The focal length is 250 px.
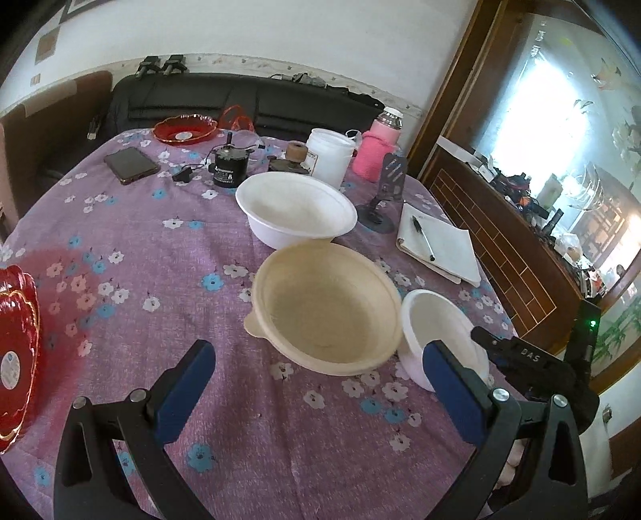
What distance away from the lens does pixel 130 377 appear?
14.8 cm

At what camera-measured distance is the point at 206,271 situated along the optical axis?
250mm

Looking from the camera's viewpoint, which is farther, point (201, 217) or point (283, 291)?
point (201, 217)

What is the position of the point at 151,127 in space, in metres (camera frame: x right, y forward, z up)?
(-0.965, 0.986, 0.810)

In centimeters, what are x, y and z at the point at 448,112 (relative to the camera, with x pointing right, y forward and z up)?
(86.1, 123.6, 105.1)

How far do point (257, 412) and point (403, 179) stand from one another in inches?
16.04

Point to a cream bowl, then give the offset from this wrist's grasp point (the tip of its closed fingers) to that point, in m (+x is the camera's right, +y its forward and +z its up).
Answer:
(327,305), offset (0.008, 0.136, -0.005)

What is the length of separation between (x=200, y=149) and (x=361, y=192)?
1.177ft

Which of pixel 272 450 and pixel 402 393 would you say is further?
pixel 402 393

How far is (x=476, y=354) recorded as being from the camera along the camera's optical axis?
236 mm

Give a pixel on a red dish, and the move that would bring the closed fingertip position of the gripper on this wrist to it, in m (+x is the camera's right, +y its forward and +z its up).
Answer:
(184, 129), offset (-0.347, 0.355, 0.395)

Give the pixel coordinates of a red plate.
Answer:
(16, 340)

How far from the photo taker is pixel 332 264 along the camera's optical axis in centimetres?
26.9

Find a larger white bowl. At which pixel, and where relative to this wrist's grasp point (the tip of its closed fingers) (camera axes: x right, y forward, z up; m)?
(296, 214), offset (-0.032, 0.212, 0.113)

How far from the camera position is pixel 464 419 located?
0.065 meters

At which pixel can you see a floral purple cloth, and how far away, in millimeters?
[140, 260], 227 millimeters

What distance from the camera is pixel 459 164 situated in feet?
3.559

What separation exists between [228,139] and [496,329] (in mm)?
543

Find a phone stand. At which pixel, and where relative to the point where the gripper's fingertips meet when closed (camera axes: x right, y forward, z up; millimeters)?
[384, 192], offset (110, 262, 164)

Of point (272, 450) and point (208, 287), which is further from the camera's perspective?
point (208, 287)

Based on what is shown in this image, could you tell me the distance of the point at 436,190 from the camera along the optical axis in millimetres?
1265

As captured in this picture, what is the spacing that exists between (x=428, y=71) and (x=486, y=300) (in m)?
1.816

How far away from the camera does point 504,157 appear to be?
1.121 m
